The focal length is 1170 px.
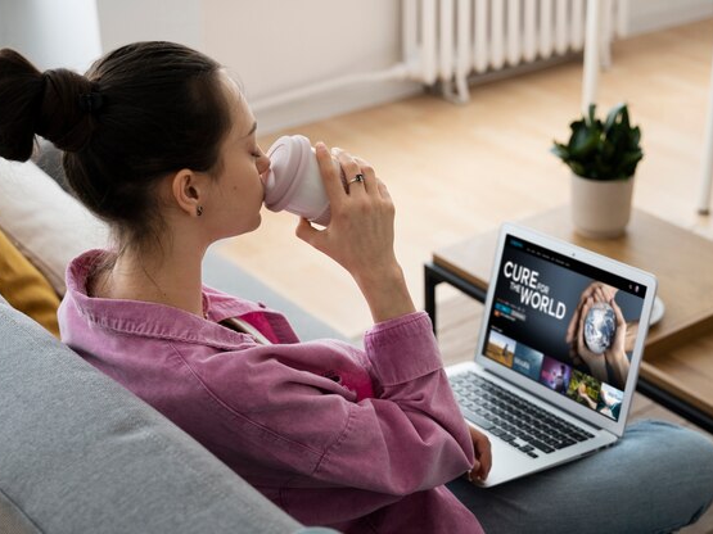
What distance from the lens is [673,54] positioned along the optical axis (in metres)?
4.65

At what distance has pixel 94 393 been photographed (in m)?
1.12

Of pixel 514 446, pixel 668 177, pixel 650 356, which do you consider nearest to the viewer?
pixel 514 446

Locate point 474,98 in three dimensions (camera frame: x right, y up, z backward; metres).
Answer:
(0.44, 0.62, -4.35)

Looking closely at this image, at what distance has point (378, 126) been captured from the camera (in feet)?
13.5

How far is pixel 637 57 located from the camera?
465cm

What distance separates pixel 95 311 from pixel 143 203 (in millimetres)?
127

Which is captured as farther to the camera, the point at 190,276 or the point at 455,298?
the point at 455,298

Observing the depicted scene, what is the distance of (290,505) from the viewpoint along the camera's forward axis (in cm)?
129

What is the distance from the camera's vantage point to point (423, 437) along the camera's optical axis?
1.30m

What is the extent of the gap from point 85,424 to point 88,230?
0.87m

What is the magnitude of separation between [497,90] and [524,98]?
0.13 m

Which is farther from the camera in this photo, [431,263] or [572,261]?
[431,263]

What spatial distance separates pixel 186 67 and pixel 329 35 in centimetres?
292

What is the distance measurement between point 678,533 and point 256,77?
2.37 m

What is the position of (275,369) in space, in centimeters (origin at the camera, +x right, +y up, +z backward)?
(-8, -11, -121)

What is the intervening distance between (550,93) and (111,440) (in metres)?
3.53

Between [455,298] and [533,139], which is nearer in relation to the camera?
[455,298]

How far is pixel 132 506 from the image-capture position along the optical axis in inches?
37.7

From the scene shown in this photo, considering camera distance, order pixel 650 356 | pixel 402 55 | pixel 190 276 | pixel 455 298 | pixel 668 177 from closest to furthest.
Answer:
pixel 190 276
pixel 650 356
pixel 455 298
pixel 668 177
pixel 402 55

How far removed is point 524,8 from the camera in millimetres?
4379

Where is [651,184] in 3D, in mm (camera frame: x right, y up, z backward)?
(910, 255, -3625)

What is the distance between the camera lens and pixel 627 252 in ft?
7.74
